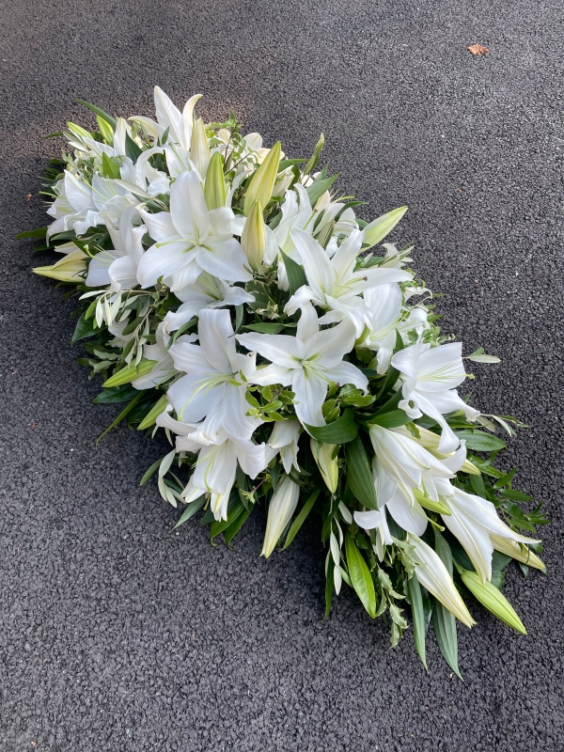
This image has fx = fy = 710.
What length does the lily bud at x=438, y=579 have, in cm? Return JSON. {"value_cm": 14.0}
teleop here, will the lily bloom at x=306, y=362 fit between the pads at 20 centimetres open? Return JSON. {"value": true}
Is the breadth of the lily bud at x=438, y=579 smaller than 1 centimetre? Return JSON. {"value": false}
